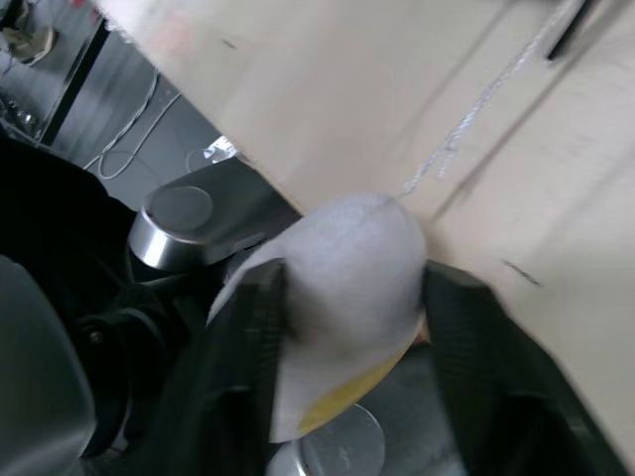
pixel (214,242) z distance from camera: 33.5 centimeters.
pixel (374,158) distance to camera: 13.4 centimeters.
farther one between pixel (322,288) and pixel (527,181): Pixel (527,181).
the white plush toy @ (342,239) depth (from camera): 8.9 centimeters.
